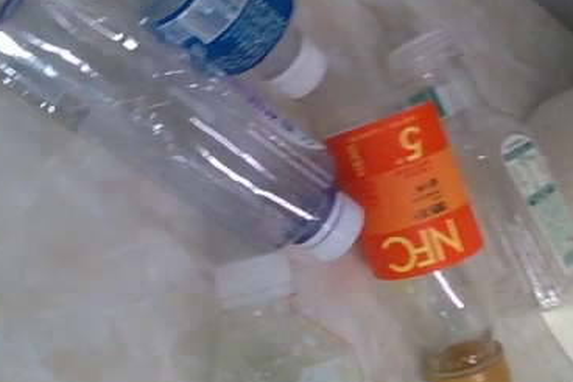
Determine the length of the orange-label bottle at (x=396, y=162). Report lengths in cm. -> Around 7.4 cm, longest side.
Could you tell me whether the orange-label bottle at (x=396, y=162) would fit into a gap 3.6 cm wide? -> No.
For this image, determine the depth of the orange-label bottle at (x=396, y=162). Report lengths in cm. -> It's about 28.6 cm away.
